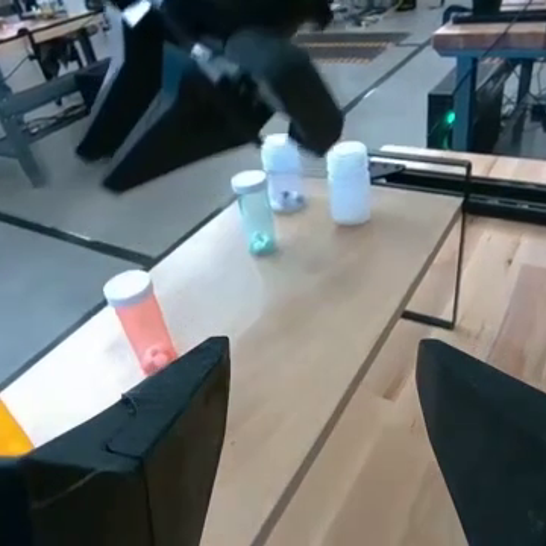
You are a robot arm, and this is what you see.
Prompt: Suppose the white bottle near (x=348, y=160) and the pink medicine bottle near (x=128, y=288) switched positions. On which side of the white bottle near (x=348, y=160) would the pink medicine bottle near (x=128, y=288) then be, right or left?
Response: Right

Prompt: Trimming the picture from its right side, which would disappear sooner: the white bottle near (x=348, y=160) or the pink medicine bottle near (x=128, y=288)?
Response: The white bottle

